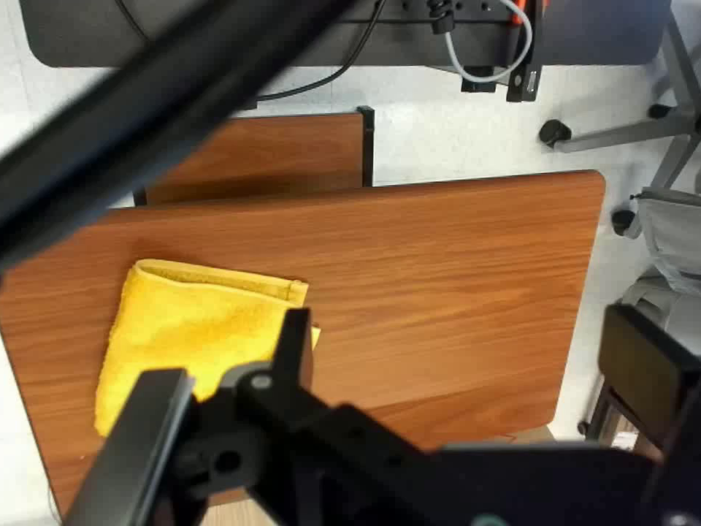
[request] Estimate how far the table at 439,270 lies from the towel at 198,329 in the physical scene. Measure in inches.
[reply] Roughly 9.3 in.
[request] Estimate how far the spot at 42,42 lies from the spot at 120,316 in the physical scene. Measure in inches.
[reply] Roughly 8.6 in.
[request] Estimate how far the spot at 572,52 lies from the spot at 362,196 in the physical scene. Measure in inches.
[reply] Roughly 9.7 in.
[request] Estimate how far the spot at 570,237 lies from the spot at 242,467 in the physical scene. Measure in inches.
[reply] Roughly 20.9 in.
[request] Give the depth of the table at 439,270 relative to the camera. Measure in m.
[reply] Roughly 0.535 m.
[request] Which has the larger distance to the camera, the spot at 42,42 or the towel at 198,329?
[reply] The towel at 198,329.
